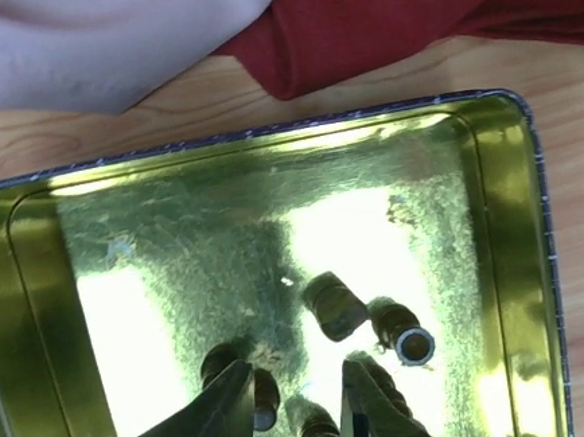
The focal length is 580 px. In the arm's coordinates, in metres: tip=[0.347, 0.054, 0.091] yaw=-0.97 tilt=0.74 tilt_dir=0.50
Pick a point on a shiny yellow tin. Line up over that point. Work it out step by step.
Shiny yellow tin: pixel (141, 257)
Going straight down, the gripper lands at: (289, 329)
Error right in the picture ≈ -0.053 m
Error up in the picture ≈ 0.027 m
Picture right, in the arm's axes = (cos(yaw), sin(yaw)) = (cos(-0.97), sin(-0.97)) = (0.565, -0.825)
Picture up, in the arm's axes = (-sin(yaw), cos(yaw)) = (0.825, 0.565)
Move = error right · picture right + error up · picture up = -0.053 · (0.565, -0.825) + 0.027 · (0.825, 0.565) = (-0.008, 0.059) m
Goal = tip + move = (0.347, 0.054) + (-0.008, 0.059) = (0.339, 0.113) m
Length of the move = √((-0.008)² + 0.059²) = 0.060 m
Lined up before the move (within 0.02 m)? 0.060 ≥ 0.02, so no
